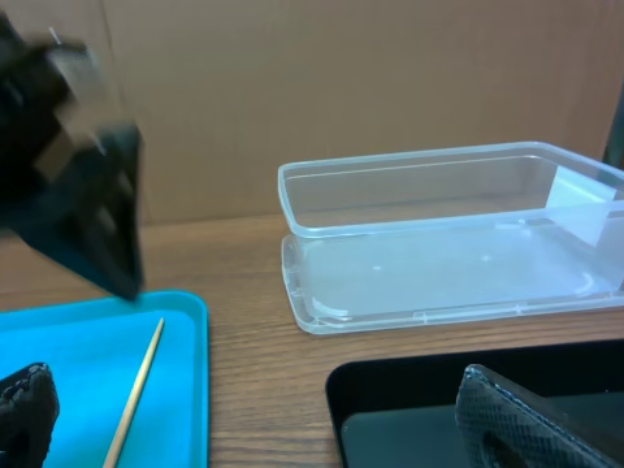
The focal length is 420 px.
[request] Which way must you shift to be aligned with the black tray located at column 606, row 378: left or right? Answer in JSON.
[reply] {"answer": "right"}
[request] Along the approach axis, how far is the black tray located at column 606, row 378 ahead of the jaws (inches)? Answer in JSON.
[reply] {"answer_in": 6.2}
